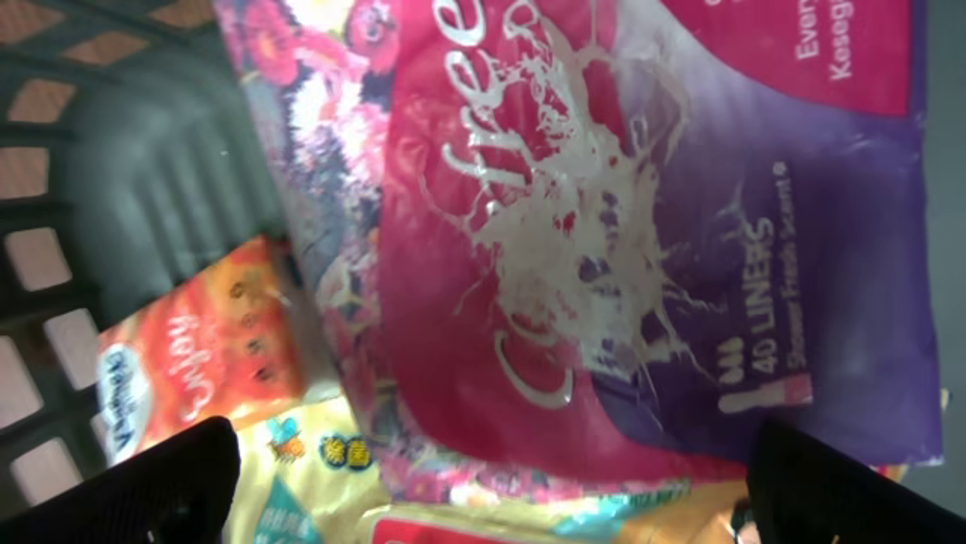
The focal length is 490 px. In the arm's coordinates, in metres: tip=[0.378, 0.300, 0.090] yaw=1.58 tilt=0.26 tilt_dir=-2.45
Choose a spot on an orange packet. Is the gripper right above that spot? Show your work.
Orange packet: at (196, 357)
Where the gripper would land: (487, 420)
Gap right in the image ≈ -0.097 m
Gap up in the image ≈ -0.007 m, ignoring height (the point only appears above the landing spot because of the viewpoint)
Image right, in the arm's axes = (cos(yaw), sin(yaw)) = (cos(1.58), sin(1.58)) = (-0.009, 1.000)
Image up, in the arm's axes = (-sin(yaw), cos(yaw)) = (-1.000, -0.009)
Move = gap right · image right + gap up · image up = -0.097 · (-0.009, 1.000) + (-0.007) · (-1.000, -0.009) = (0.008, -0.097) m
Goal = tip + move = (0.378, 0.300) + (0.008, -0.097) = (0.386, 0.203) m
Distance to move = √(0.008² + (-0.097)²) = 0.097 m
Lined up (within 0.02 m)? 0.097 ≥ 0.02, so no
